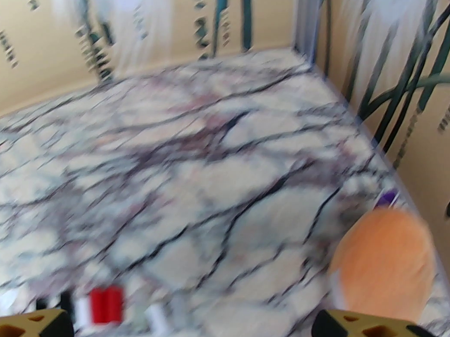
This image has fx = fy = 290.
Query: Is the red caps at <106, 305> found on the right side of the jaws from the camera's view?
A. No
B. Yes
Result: A
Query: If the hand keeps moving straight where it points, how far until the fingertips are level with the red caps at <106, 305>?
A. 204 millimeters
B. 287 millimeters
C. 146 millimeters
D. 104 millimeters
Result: D
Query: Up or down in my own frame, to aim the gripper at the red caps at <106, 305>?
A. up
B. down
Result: B
